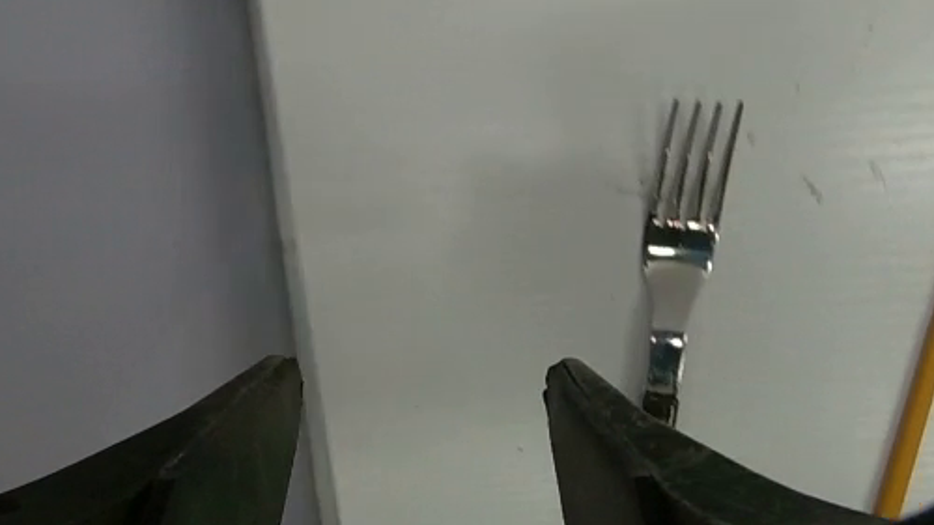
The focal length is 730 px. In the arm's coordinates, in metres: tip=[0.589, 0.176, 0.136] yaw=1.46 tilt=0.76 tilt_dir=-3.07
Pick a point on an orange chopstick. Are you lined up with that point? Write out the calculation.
Orange chopstick: pixel (895, 479)
Where the gripper would land if lowered vertically: (484, 276)
Offset right in the picture ≈ 0.140 m
Offset up in the picture ≈ -0.068 m
Picture right, in the arm's axes = (cos(yaw), sin(yaw)) = (cos(1.46), sin(1.46)) = (0.111, 0.994)
Picture up, in the arm's axes = (-sin(yaw), cos(yaw)) = (-0.994, 0.111)
Move = offset right · picture right + offset up · picture up = 0.140 · (0.111, 0.994) + (-0.068) · (-0.994, 0.111) = (0.083, 0.132) m
New position = tip + move = (0.589, 0.176) + (0.083, 0.132) = (0.672, 0.308) m
Distance to move = √(0.083² + 0.132²) = 0.156 m
Lined up (within 0.02 m)? 0.156 ≥ 0.02, so no
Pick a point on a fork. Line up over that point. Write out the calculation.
Fork: pixel (688, 193)
Where the gripper would land if lowered vertically: (484, 276)
Offset right in the picture ≈ 0.067 m
Offset up in the picture ≈ 0.029 m
Picture right, in the arm's axes = (cos(yaw), sin(yaw)) = (cos(1.46), sin(1.46)) = (0.111, 0.994)
Picture up, in the arm's axes = (-sin(yaw), cos(yaw)) = (-0.994, 0.111)
Move = offset right · picture right + offset up · picture up = 0.067 · (0.111, 0.994) + 0.029 · (-0.994, 0.111) = (-0.021, 0.070) m
New position = tip + move = (0.589, 0.176) + (-0.021, 0.070) = (0.568, 0.246) m
Distance to move = √((-0.021)² + 0.070²) = 0.073 m
Lined up before moving (within 0.02 m)? 0.073 ≥ 0.02, so no
